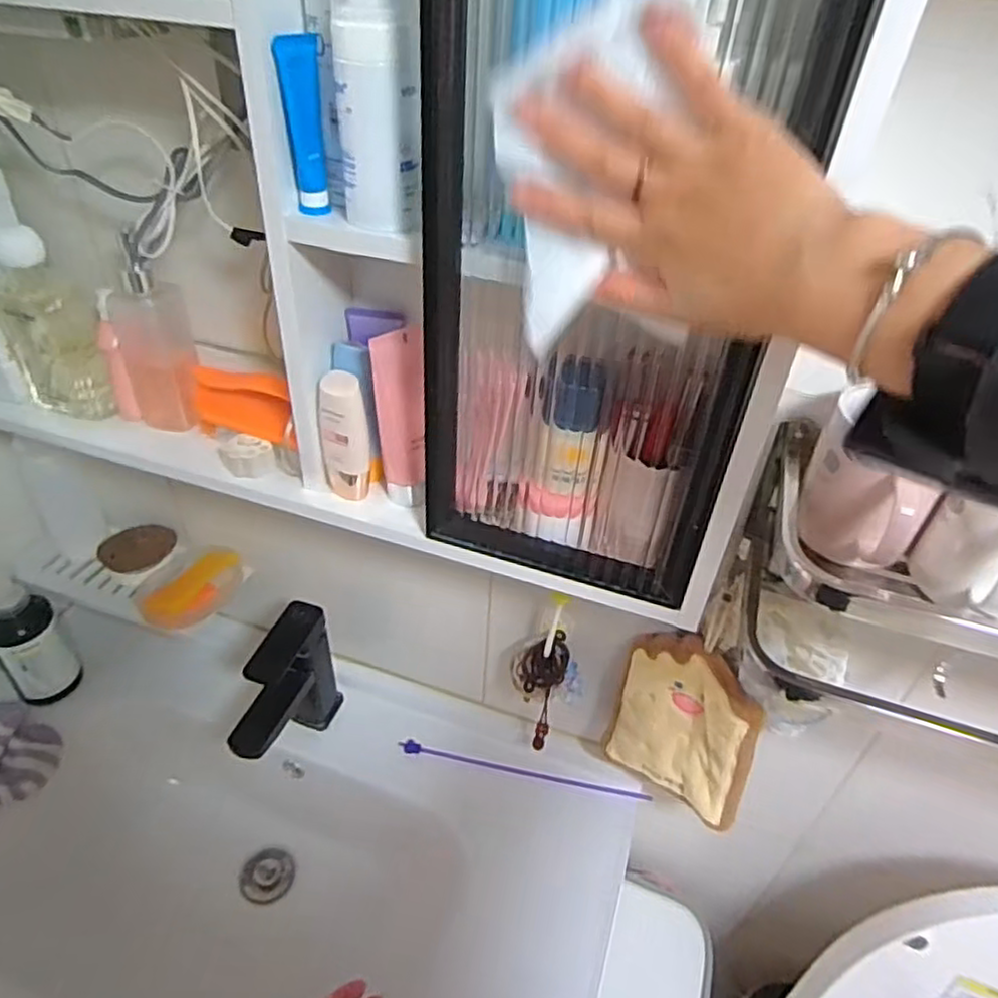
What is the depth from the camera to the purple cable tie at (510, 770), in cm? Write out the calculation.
Edges: (399, 744), (650, 796)
Actual size across the line of sight ≈ 30.2 cm
Size in pixels = √((650 - 399)² + (796 - 744)²) = 256 px
Focal length ≈ 690 px
Distance = focal length × actual size / size in pixels = 690 × 30.2 / 256 = 81.4 cm
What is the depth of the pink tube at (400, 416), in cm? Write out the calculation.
Edges: (395, 330), (407, 506)
Actual size across the line of sight ≈ 13.7 cm
Size in pixels = √((407 - 395)² + (506 - 330)²) = 176 px
Distance = focal length × actual size / size in pixels = 690 × 13.7 / 176 = 53.7 cm
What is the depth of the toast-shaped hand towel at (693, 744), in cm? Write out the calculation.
Edges: (639, 637), (725, 830)
Actual size across the line of sight ≈ 20.8 cm
Size in pixels = √((725 - 639)² + (830 - 637)²) = 211 px
Distance = focal length × actual size / size in pixels = 690 × 20.8 / 211 = 68.0 cm
